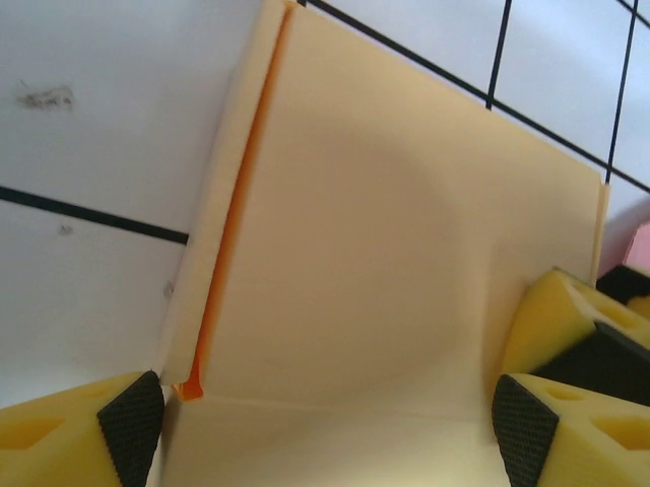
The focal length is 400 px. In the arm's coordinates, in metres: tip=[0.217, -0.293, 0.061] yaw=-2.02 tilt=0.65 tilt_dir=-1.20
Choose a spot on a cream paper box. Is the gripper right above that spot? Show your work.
Cream paper box: pixel (348, 248)
Spot straight below the gripper: (318, 384)
Error right in the picture ≈ 0.009 m
Error up in the picture ≈ 0.033 m
Picture right, in the arm's axes = (cos(yaw), sin(yaw)) = (cos(-2.02), sin(-2.02)) = (-0.434, -0.901)
Picture up, in the arm's axes = (-sin(yaw), cos(yaw)) = (0.901, -0.434)
Move = error right · picture right + error up · picture up = 0.009 · (-0.434, -0.901) + 0.033 · (0.901, -0.434) = (0.026, -0.022) m
Target = tip + move = (0.217, -0.293) + (0.026, -0.022) = (0.243, -0.315) m
Length of the move = √(0.026² + (-0.022)²) = 0.034 m
Lined up (within 0.02 m)? 0.034 ≥ 0.02, so no
